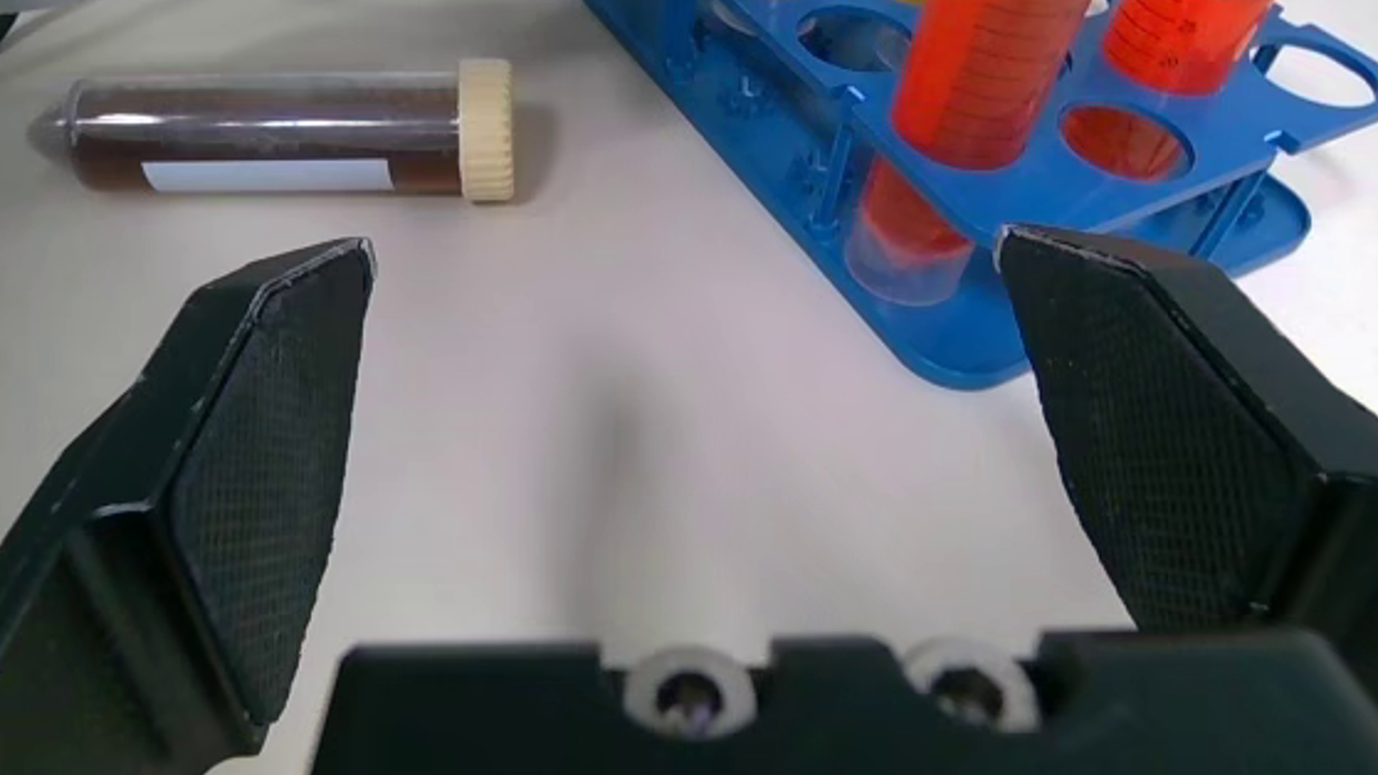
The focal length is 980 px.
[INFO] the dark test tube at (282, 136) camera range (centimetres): 22
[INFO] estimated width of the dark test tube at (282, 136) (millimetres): 28
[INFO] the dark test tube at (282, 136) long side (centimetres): 10
